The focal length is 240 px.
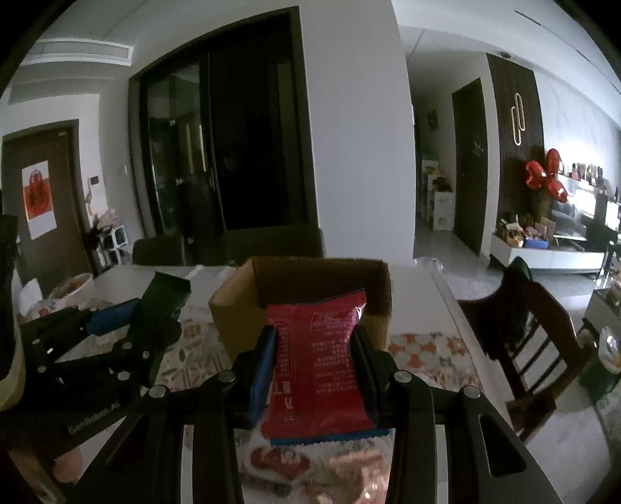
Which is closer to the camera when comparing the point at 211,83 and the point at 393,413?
the point at 393,413

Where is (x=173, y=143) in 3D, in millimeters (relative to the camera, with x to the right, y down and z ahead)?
(-1111, -976, 1461)

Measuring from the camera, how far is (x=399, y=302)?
50.7 cm

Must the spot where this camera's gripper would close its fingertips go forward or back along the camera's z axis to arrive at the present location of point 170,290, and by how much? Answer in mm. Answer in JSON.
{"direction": "forward", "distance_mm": 22}

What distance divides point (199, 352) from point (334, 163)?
47.16 inches

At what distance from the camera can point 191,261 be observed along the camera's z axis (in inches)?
74.75

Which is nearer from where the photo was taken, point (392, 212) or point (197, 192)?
point (392, 212)

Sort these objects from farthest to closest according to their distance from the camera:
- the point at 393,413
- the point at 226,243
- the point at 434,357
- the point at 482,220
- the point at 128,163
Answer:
the point at 482,220, the point at 128,163, the point at 226,243, the point at 434,357, the point at 393,413

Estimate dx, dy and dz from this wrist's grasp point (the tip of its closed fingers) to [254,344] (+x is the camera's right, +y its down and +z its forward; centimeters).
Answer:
(-8.2, 6.7, 17.3)

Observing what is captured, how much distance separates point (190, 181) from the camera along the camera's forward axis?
1589mm

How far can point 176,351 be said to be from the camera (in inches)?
16.06

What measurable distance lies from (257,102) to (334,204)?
2.955 ft

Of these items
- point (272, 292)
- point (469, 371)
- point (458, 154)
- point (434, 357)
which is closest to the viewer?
point (469, 371)

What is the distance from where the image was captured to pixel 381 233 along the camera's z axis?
4.640 feet

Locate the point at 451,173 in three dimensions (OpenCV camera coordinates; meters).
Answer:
(2.001, -1.358, 2.881)

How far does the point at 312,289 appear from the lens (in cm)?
40.8

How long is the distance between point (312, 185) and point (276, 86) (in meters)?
0.77

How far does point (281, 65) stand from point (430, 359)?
5.826ft

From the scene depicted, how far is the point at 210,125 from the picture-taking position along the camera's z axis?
4.476ft

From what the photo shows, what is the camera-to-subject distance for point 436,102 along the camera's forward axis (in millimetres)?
2783

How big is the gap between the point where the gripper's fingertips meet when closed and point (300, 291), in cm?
28.7

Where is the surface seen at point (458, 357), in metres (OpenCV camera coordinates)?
(0.248, 0.156, 0.337)

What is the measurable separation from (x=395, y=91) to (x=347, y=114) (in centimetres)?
32.1

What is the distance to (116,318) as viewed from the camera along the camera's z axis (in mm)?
133

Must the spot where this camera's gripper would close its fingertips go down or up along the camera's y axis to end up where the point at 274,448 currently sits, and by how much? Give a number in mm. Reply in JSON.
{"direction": "down", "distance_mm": 191}

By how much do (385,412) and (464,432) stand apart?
0.091 ft

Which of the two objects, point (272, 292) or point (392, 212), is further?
point (392, 212)
